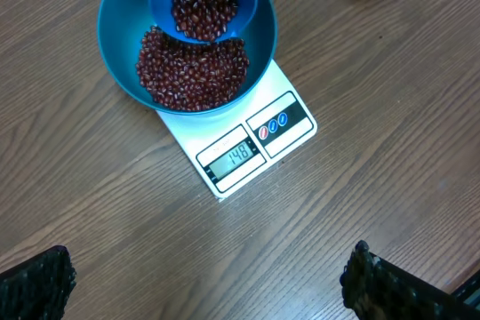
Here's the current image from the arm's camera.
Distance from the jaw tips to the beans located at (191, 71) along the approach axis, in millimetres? roughly 244 millimetres
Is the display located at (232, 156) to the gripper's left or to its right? right
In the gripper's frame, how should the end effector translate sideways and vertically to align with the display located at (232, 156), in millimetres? right: 21 millimetres / down: 76 millimetres
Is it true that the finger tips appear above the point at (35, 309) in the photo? yep
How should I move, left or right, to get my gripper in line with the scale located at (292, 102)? right
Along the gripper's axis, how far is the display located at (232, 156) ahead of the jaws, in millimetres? roughly 242 millimetres
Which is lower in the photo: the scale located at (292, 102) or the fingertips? the fingertips
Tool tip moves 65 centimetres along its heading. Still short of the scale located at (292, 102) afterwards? nope
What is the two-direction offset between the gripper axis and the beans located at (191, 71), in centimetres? left: 2.4 centimetres / up: 2.3 centimetres
